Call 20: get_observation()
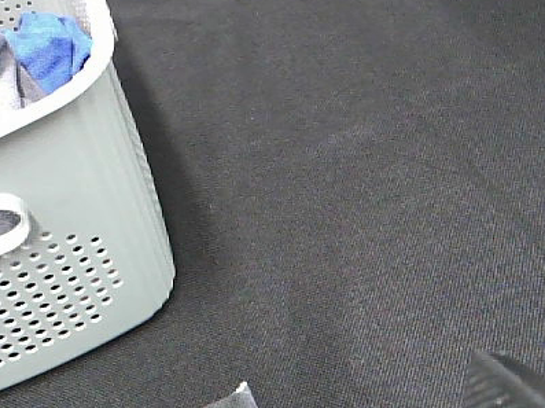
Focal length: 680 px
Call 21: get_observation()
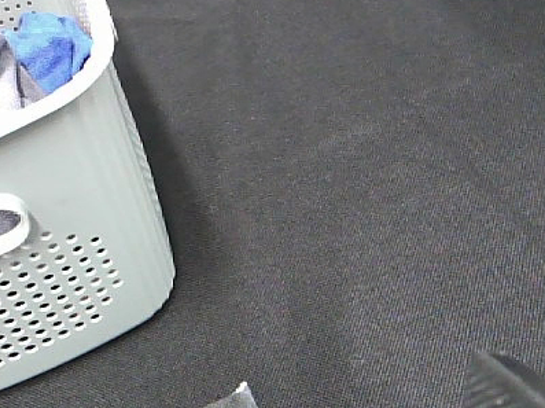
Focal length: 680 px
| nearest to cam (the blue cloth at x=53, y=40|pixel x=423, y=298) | Pixel x=423, y=298. |
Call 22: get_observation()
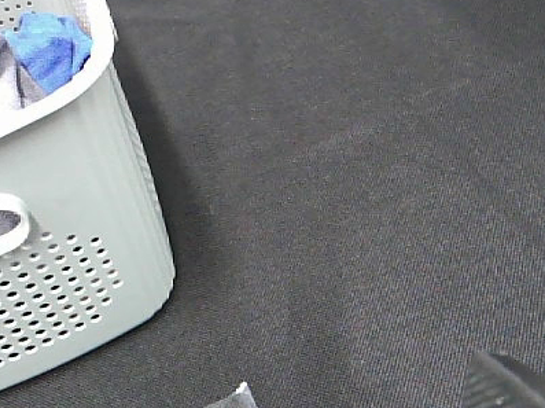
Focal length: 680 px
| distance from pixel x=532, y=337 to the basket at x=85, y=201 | 26.1 centimeters. |
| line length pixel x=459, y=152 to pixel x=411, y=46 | 13.4 centimeters. |
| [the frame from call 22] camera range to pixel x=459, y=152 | 50.4 centimeters. |
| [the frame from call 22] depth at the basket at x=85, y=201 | 33.5 centimeters. |
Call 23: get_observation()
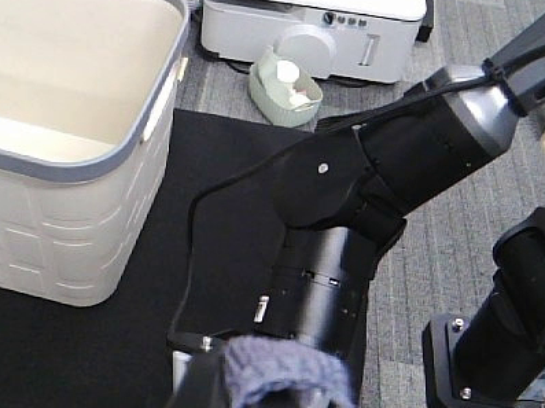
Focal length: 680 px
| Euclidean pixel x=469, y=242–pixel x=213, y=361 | 172.9 centimeters. |
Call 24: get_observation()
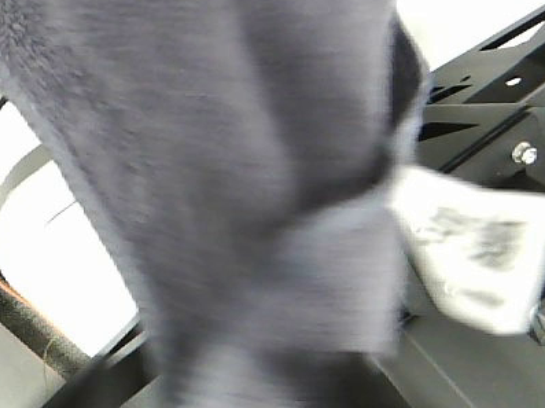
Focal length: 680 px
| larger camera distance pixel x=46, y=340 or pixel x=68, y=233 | Pixel x=46, y=340. |
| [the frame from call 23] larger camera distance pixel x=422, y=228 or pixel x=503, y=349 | Pixel x=422, y=228. |
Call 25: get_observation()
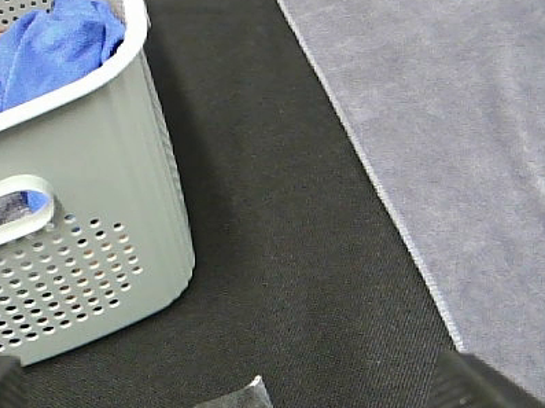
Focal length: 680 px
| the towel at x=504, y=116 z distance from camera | 52.3 centimeters. |
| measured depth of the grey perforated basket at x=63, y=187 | 32.1 centimeters. |
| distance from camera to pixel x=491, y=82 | 55.0 centimeters. |
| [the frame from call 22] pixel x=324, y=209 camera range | 48.4 centimeters. |
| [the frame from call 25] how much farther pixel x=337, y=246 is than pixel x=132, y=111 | 13.8 centimeters. |
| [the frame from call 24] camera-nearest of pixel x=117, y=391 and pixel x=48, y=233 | Pixel x=117, y=391. |
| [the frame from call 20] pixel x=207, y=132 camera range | 55.4 centimeters. |
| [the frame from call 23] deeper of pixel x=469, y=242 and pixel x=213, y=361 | Pixel x=469, y=242. |
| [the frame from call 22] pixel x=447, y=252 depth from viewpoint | 44.6 centimeters. |
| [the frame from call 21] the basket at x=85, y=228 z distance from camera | 34.7 centimeters. |
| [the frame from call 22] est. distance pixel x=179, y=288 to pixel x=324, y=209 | 11.7 centimeters. |
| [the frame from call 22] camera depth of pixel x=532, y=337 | 39.9 centimeters. |
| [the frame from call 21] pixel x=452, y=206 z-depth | 47.0 centimeters. |
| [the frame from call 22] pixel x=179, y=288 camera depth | 45.2 centimeters. |
